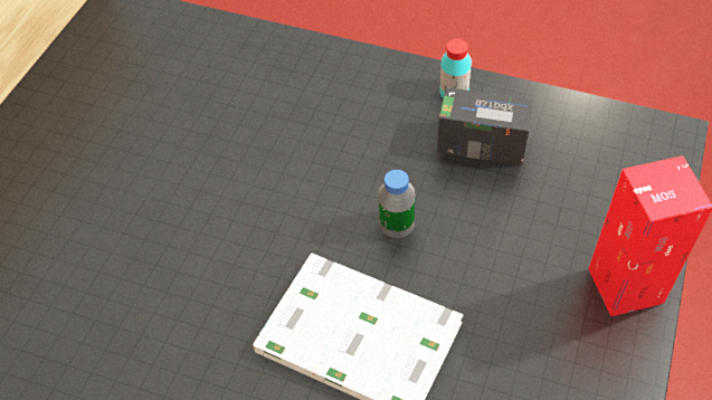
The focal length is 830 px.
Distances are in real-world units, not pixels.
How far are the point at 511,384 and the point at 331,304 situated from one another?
238mm

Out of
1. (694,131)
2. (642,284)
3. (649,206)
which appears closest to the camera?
(649,206)

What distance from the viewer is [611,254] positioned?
96.5 centimetres

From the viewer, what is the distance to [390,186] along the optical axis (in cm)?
102.6

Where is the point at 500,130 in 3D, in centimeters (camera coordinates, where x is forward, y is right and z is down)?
(111.2, 19.5, -9.5)

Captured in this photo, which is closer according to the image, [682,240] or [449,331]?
[682,240]

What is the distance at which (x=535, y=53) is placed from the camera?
8.610 ft

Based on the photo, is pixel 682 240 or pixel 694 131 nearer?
pixel 682 240

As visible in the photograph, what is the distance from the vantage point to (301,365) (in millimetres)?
971

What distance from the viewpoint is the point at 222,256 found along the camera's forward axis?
109.2 centimetres

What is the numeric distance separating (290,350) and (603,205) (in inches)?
18.41

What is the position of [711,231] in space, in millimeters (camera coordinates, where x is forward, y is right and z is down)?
(2183, 961, 85)

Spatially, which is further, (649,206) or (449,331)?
(449,331)

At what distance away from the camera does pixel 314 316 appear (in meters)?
1.008

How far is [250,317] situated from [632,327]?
1.549 feet

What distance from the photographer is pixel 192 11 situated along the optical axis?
138.5cm

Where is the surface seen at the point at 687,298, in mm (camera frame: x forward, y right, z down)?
(2064, 849, 253)

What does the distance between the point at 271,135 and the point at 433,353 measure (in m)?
0.426

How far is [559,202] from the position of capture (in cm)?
111.8

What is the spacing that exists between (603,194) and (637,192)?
0.257 metres

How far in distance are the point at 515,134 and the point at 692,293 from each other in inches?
47.42

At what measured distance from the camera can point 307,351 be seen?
0.981 metres

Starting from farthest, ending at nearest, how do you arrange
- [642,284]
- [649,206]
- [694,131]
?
[694,131]
[642,284]
[649,206]
